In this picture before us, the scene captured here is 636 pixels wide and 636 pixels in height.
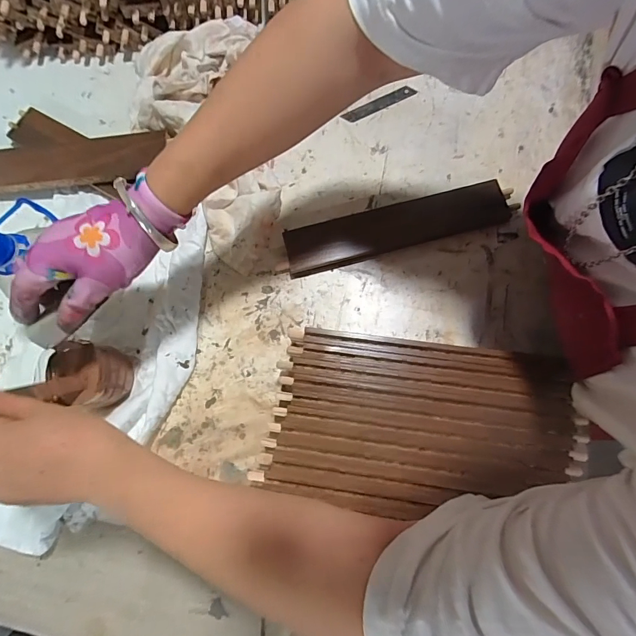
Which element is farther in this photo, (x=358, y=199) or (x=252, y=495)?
(x=358, y=199)

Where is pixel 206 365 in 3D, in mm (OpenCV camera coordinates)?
(-125, 53, 430)

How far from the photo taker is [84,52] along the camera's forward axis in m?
0.536

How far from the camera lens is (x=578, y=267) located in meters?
0.266

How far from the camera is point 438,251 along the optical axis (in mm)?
448

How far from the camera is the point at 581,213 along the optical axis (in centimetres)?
25.2

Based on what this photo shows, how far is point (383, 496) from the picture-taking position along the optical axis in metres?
0.344

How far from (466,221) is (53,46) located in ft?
2.010

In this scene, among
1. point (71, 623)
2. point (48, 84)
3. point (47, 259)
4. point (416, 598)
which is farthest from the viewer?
point (48, 84)

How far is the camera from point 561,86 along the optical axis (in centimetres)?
49.0

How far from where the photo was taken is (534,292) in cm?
43.3

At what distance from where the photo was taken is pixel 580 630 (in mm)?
156

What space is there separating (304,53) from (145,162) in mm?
285

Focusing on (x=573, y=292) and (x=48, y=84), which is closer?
(x=573, y=292)

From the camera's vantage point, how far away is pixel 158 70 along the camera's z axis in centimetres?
49.2

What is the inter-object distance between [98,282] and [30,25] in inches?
18.56

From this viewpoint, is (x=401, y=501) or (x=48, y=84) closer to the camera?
(x=401, y=501)

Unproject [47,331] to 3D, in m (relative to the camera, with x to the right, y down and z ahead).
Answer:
(-0.231, 0.012, 0.326)

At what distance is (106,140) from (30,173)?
0.106 m

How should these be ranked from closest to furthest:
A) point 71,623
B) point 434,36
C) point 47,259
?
point 434,36, point 47,259, point 71,623

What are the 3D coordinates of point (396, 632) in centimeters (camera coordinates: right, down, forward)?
(3.9, 15.8, 19.2)

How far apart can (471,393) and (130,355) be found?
1.192ft

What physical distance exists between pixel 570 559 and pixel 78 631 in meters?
0.455
